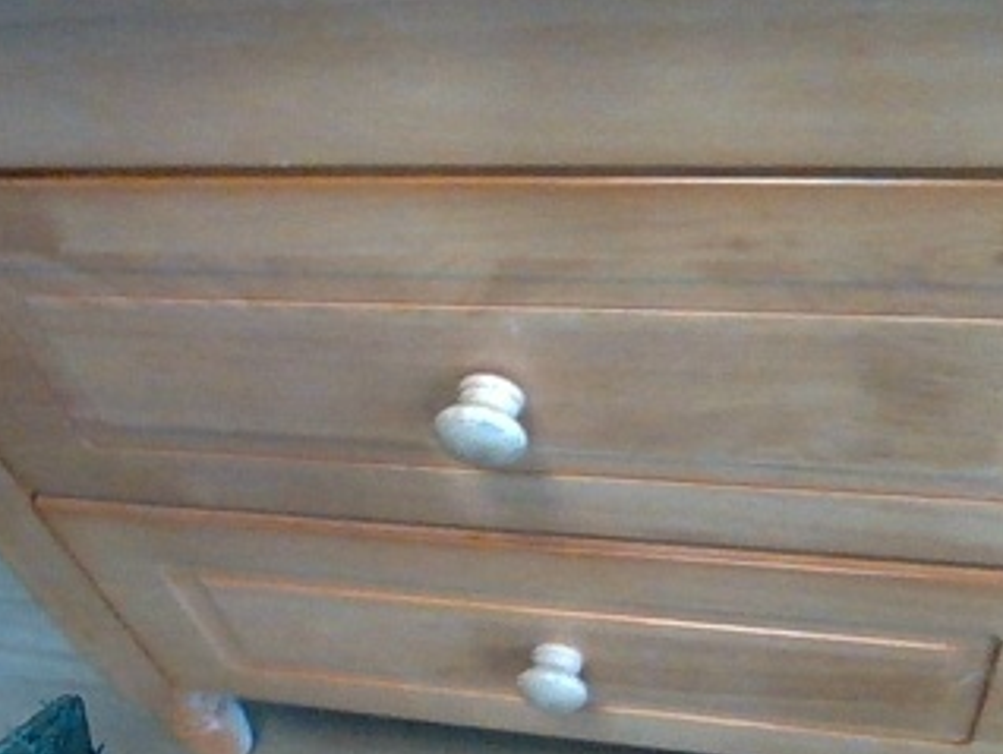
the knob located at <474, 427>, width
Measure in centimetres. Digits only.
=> 2.2
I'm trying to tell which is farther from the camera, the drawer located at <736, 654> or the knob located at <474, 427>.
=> drawer
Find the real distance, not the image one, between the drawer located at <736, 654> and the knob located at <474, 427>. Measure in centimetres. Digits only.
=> 15.7
